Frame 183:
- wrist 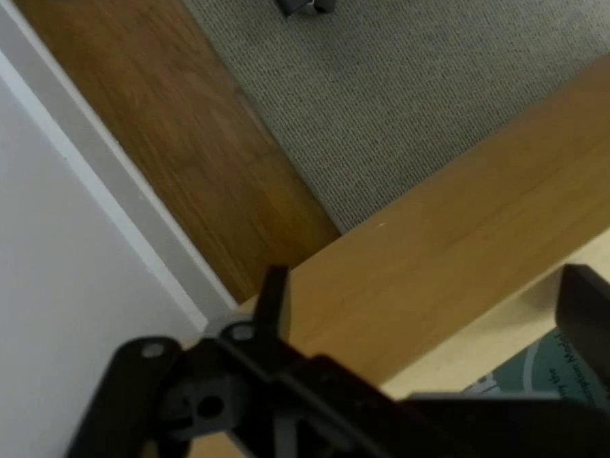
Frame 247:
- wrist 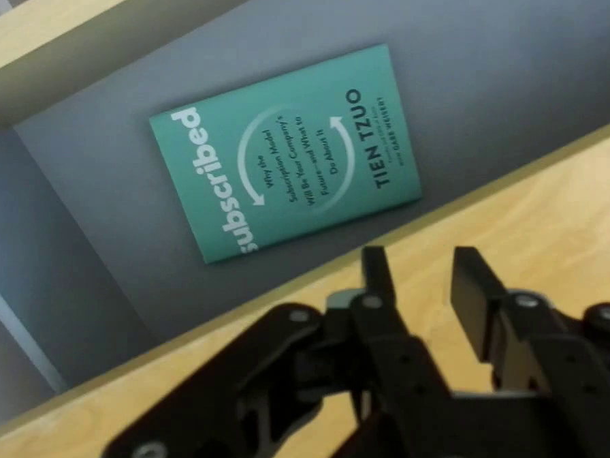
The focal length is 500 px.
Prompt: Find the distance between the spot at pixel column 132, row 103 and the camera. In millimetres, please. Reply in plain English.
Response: From the look of it, the spot at pixel column 132, row 103 is 455 millimetres from the camera.

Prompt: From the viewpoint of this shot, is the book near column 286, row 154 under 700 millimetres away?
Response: yep

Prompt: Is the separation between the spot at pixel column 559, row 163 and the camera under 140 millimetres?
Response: nope

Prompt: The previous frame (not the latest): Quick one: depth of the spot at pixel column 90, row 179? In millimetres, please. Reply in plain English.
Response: Seen from the camera, the spot at pixel column 90, row 179 lies at a depth of 702 millimetres.

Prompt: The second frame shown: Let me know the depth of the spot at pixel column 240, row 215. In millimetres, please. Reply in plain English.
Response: The depth of the spot at pixel column 240, row 215 is 469 millimetres.

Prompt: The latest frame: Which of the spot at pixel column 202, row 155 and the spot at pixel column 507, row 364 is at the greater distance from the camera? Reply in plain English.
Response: Between the spot at pixel column 202, row 155 and the spot at pixel column 507, row 364, the one lying at greater depth is the spot at pixel column 202, row 155.

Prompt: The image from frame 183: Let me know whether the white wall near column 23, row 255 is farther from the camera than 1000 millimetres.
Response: nope

